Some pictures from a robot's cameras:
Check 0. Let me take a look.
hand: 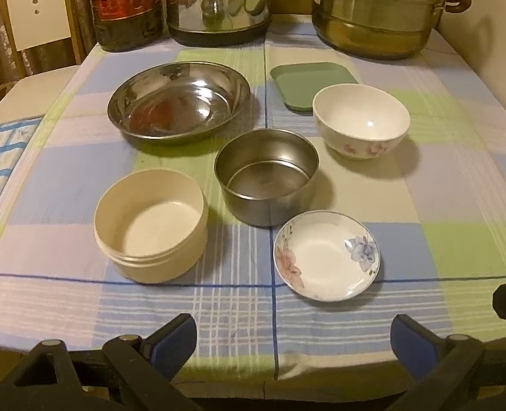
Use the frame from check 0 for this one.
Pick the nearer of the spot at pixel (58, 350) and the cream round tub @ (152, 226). The spot at pixel (58, 350)
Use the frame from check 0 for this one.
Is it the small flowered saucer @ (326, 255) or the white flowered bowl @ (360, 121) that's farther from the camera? The white flowered bowl
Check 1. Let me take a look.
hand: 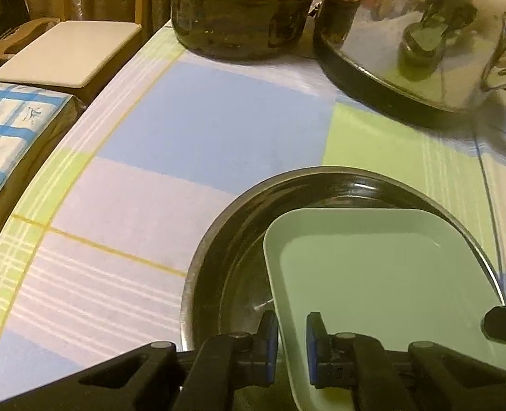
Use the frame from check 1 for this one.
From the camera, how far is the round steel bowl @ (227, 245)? 20.1 centimetres
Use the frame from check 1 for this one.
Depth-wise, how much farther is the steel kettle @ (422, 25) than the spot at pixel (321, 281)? 8.9 centimetres
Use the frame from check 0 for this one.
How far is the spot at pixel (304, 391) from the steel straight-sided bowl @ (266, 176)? 25.1 centimetres
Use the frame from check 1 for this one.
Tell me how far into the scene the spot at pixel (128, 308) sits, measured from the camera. 20.1 centimetres
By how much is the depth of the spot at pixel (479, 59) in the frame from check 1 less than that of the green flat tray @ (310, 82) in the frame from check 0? 30.3 centimetres
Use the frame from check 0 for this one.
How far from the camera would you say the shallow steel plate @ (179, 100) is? 53.8 centimetres
